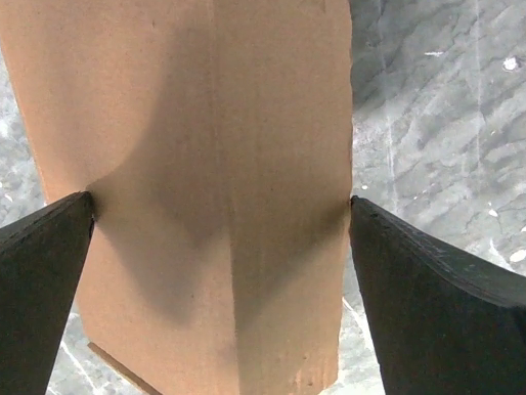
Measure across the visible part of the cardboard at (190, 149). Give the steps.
Real size ≈ 10.9 cm
Opposite edges: (32, 149), (350, 149)
Size in the image = 350 − 32 = 318 px
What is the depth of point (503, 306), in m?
0.063
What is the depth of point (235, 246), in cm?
11.6
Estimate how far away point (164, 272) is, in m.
0.138
